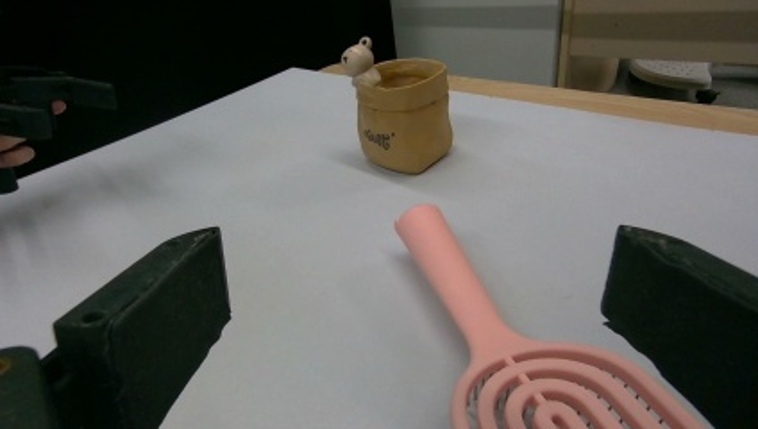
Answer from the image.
In reality, the tan cup at pixel (403,115) is 7 cm wide.
The estimated depth of the pink handle at pixel (422,227) from the camera is 22 cm.
In the comparison between the tan cup at pixel (403,115) and the pink brush at pixel (535,383), the closer to the camera is the pink brush.
